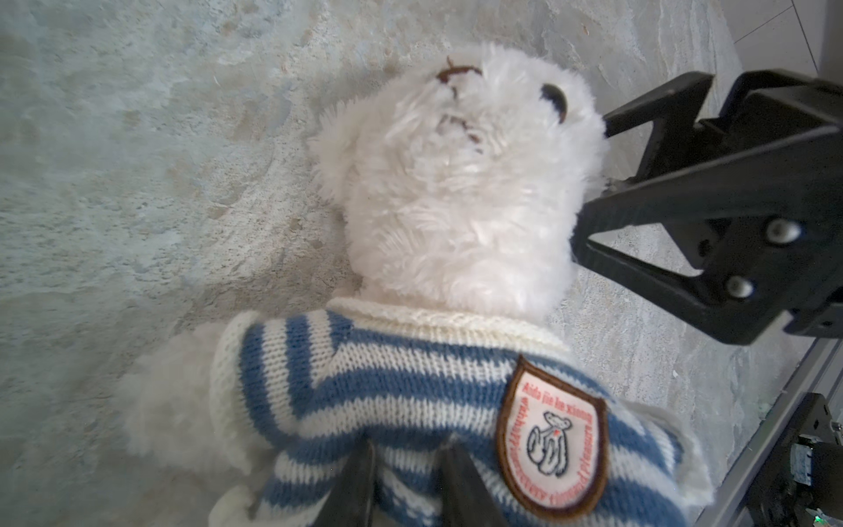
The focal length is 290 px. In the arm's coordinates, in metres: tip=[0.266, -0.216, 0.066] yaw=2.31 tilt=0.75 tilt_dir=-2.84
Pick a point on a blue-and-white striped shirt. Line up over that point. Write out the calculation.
Blue-and-white striped shirt: at (365, 373)
Where the gripper would land: (404, 451)
Error right in the image ≈ -0.013 m
Error up in the image ≈ 0.023 m
Image right, in the arm's axes = (cos(yaw), sin(yaw)) = (cos(2.31), sin(2.31)) = (-0.674, 0.739)
Image up, in the arm's axes = (-sin(yaw), cos(yaw)) = (-0.739, -0.674)
Move = error right · image right + error up · image up = -0.013 · (-0.674, 0.739) + 0.023 · (-0.739, -0.674) = (-0.008, -0.025) m
Goal = tip + move = (0.266, -0.216) + (-0.008, -0.025) = (0.258, -0.241) m
Length of the move = √((-0.008)² + (-0.025)²) = 0.026 m
Lined up before the move (within 0.02 m)? 0.026 ≥ 0.02, so no
